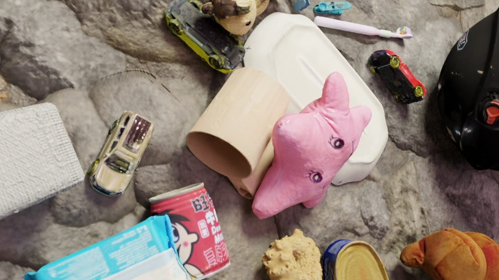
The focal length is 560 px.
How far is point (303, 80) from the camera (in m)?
0.751
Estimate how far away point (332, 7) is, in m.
0.801
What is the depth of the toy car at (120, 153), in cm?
58.5
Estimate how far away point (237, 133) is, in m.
0.622
